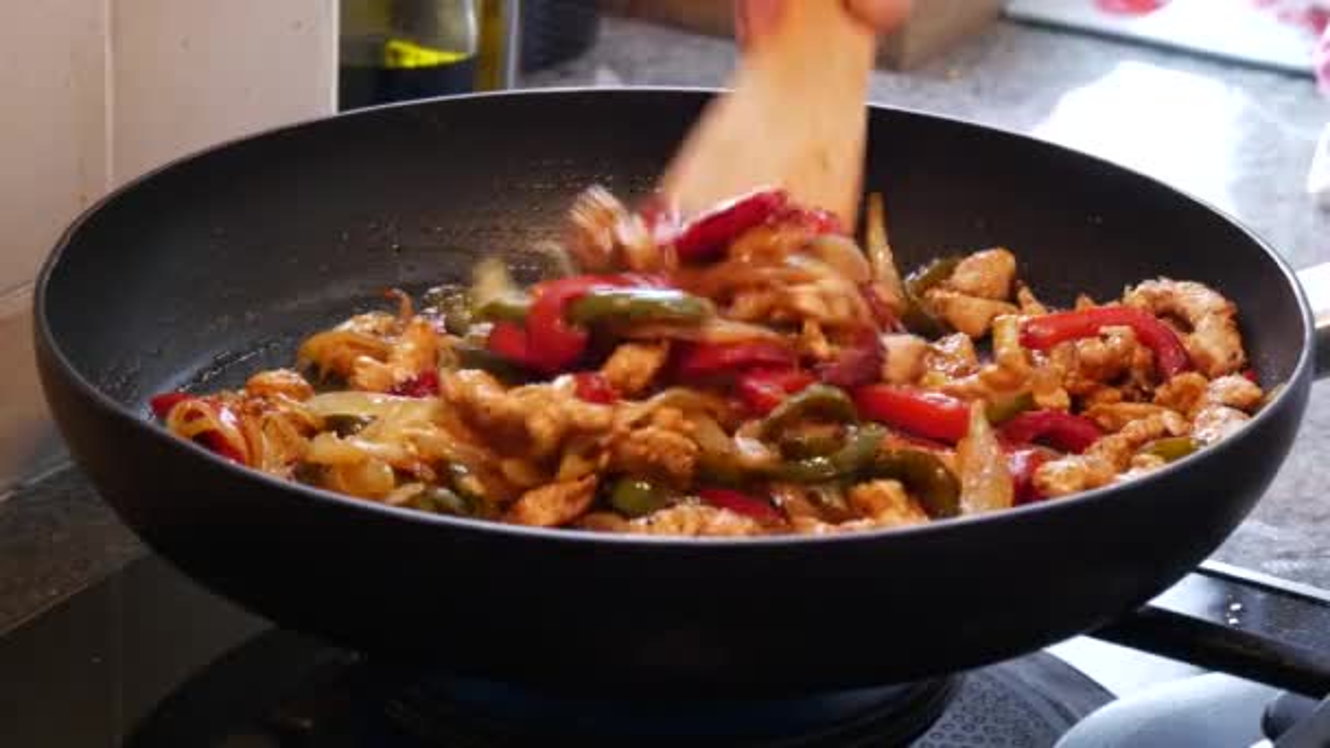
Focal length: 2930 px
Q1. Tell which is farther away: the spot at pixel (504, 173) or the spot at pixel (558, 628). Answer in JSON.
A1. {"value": "spot at pixel (504, 173)"}

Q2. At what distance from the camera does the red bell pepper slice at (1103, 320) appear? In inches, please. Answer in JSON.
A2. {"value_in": 29.6}

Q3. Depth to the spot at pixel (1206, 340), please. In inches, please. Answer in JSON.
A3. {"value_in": 28.5}

